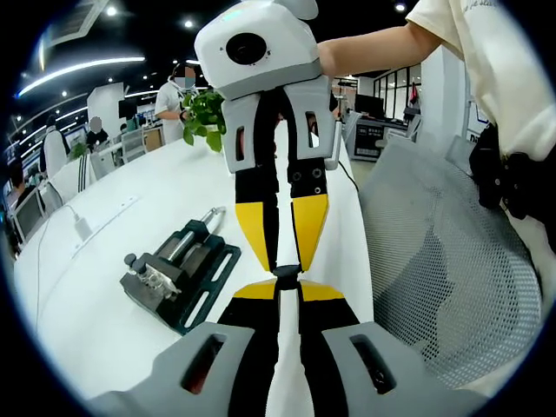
### Which of the two, the spot at pixel x=358, y=175 or the green plant seen at x=203, y=113, is further from the camera?
spot at pixel x=358, y=175

### What depth does the camera see the spot at pixel x=132, y=135 at in centimetres? Digits only.
205.6

### Work out how far the spot at pixel x=139, y=139 is from the camera's viewpoint. (in centimetres) Digits only.
222.9

### Using depth, how far is the green plant seen at x=203, y=113 from the spot at pixel x=191, y=155 in centimetres? Digits only.
21.6

